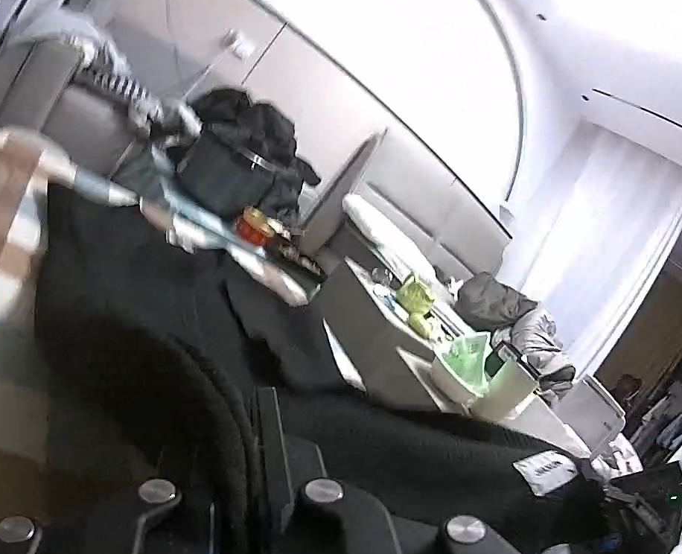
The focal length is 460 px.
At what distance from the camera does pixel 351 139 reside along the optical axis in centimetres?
353.3

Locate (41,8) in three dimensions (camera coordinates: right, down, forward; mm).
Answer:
(-1272, -1248, 1496)

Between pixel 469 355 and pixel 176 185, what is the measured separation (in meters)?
1.03

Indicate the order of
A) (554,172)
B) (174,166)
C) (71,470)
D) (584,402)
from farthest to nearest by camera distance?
(554,172)
(174,166)
(584,402)
(71,470)

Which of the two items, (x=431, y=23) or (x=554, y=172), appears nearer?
(x=431, y=23)

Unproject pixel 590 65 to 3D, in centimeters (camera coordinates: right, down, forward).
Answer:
(228.5, -179.1, 330.6)

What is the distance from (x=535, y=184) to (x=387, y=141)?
1.88m

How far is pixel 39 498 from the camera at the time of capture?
22.3 centimetres

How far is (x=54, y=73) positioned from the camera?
143.7 cm

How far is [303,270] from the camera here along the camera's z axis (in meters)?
1.53

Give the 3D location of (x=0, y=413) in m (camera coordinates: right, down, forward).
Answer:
(-0.237, 0.100, 0.252)

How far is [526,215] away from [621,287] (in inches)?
53.21

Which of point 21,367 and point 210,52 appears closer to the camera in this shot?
point 21,367

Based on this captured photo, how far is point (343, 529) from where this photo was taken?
0.07 meters

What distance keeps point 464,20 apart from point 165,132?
279.6 centimetres

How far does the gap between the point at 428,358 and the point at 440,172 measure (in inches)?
119.82

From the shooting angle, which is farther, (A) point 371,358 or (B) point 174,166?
(B) point 174,166

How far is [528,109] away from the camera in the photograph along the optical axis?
3.95 metres

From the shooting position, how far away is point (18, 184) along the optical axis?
0.52m

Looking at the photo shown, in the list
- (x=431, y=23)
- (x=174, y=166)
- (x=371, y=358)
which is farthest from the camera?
(x=431, y=23)

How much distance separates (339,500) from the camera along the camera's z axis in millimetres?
76

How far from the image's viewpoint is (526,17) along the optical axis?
336.7cm

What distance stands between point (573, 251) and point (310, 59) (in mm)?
2908
